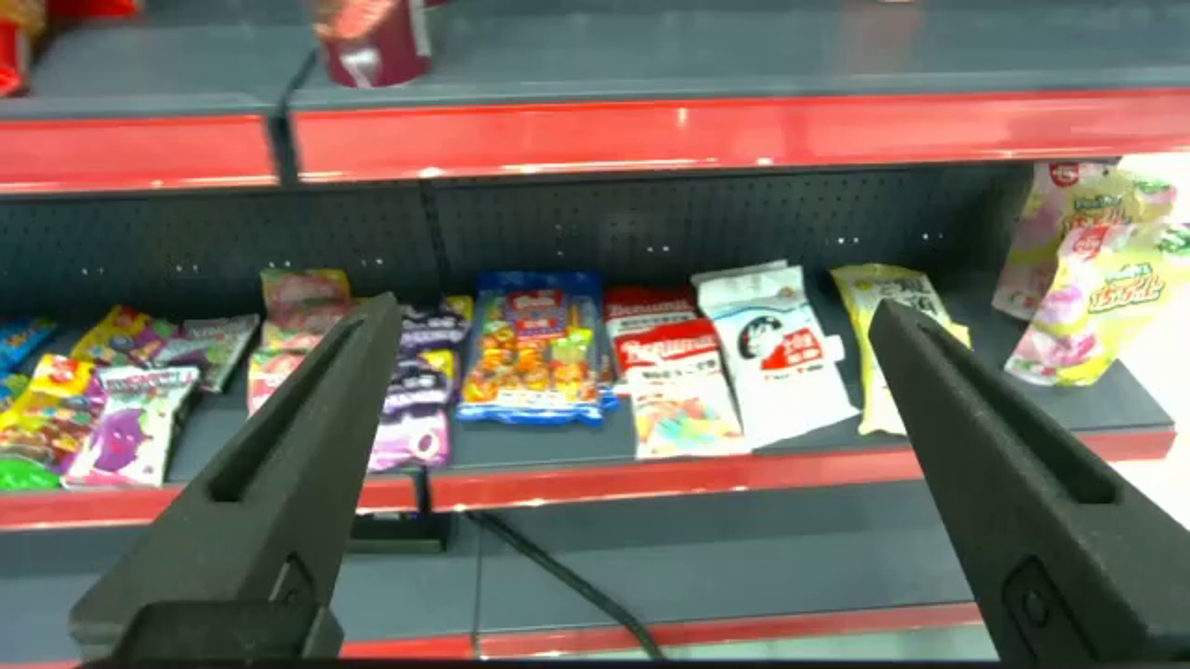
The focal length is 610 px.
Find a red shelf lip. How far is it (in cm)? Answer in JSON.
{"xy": [486, 140], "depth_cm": 35.9}
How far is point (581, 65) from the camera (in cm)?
38.5
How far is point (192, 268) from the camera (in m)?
0.791
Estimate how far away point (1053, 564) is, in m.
0.079
